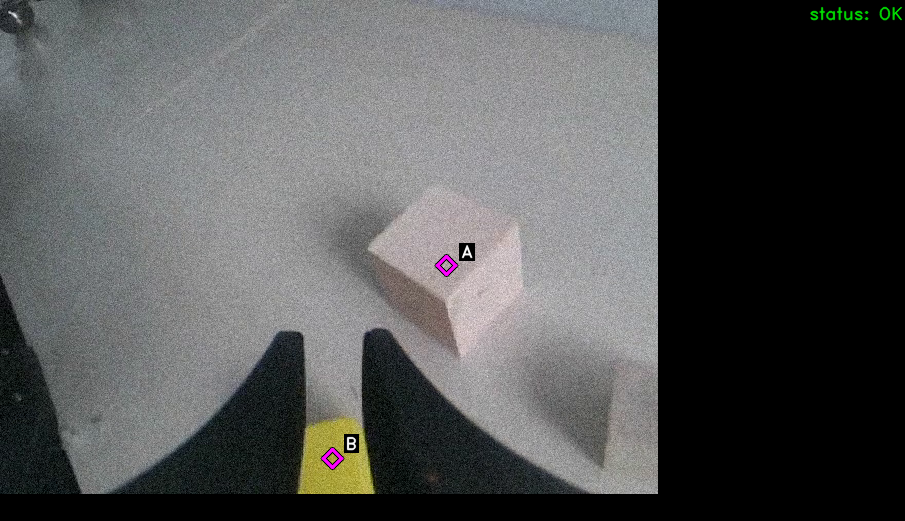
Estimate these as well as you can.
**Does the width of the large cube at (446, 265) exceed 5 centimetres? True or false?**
true

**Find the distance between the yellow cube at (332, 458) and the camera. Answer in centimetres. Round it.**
32

